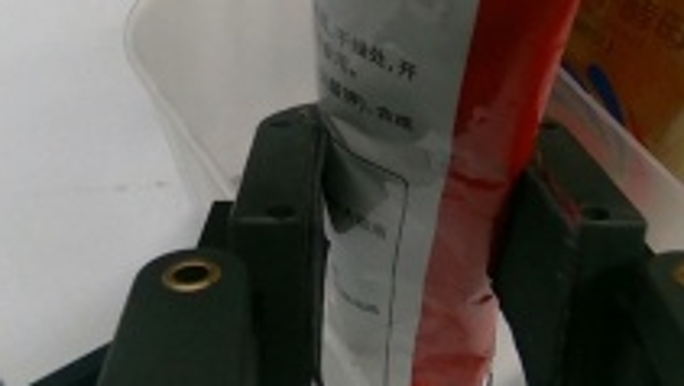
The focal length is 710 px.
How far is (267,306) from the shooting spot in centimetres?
7.7

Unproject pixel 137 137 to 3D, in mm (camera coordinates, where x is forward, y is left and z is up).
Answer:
(259, 76, 21)

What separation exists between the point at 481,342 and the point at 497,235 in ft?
0.080

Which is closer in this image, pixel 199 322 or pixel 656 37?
pixel 199 322

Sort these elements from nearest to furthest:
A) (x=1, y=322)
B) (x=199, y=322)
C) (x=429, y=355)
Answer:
(x=199, y=322) < (x=429, y=355) < (x=1, y=322)

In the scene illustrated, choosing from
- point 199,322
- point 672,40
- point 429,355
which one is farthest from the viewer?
point 672,40

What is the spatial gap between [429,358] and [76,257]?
0.536 feet

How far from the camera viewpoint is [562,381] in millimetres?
81

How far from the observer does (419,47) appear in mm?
65

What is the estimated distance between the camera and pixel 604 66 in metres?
0.194

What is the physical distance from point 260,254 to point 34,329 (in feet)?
0.566

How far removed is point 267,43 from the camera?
21.6cm

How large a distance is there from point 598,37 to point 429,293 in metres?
0.126

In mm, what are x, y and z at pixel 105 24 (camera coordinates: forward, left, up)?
(285, 98, 70)

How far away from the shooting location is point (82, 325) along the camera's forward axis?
0.733ft

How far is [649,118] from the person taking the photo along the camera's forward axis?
0.192 meters

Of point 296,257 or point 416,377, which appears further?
point 416,377

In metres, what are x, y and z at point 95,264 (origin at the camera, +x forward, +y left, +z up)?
(0.234, 0.081, -0.023)

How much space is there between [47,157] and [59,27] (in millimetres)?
63

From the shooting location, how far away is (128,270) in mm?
233

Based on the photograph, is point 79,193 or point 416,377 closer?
point 416,377

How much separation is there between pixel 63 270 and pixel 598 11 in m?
0.182

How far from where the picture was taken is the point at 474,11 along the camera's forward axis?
61 millimetres
